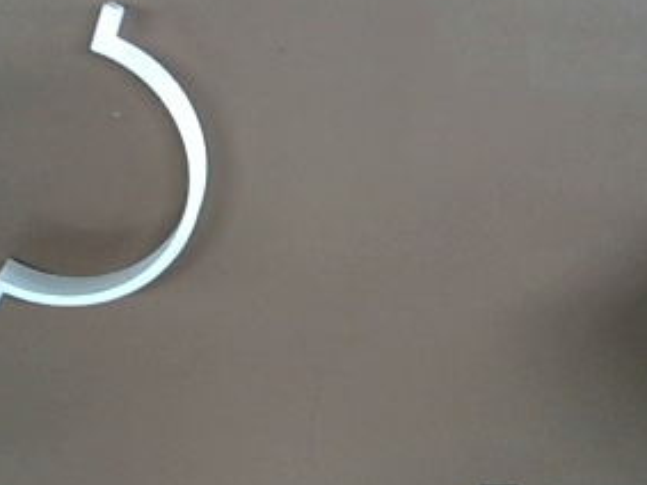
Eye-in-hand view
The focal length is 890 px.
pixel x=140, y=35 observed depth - 19 inches
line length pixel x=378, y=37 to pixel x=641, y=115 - 6 inches
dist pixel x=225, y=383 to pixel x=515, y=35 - 11 inches
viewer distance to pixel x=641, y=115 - 20 inches
